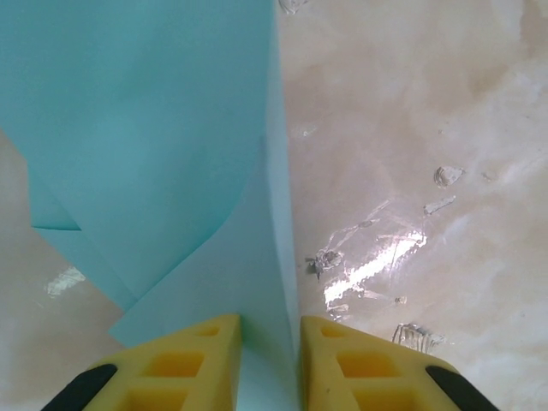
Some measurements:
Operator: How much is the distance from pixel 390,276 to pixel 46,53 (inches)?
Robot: That's roughly 4.7 in.
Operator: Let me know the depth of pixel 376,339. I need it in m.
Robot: Its depth is about 0.075 m.
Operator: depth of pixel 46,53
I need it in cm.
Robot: 8.9 cm or so.
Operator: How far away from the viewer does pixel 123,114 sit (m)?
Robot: It's roughly 0.092 m from the lens.
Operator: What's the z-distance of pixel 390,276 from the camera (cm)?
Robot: 11.1 cm.
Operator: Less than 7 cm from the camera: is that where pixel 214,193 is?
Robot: no
